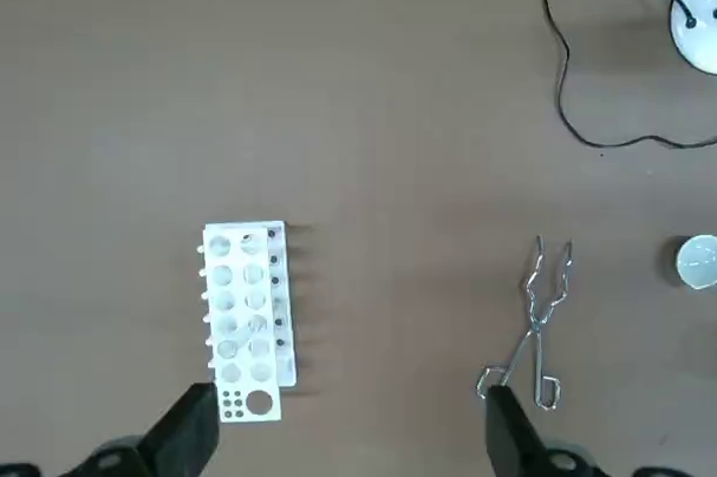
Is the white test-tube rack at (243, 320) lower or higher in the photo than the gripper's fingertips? higher
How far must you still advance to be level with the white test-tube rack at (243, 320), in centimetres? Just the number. 34.0
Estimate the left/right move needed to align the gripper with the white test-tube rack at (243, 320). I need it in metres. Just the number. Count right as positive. -0.148
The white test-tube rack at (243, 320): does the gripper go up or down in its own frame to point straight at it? down
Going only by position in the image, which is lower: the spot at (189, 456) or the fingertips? the spot at (189, 456)
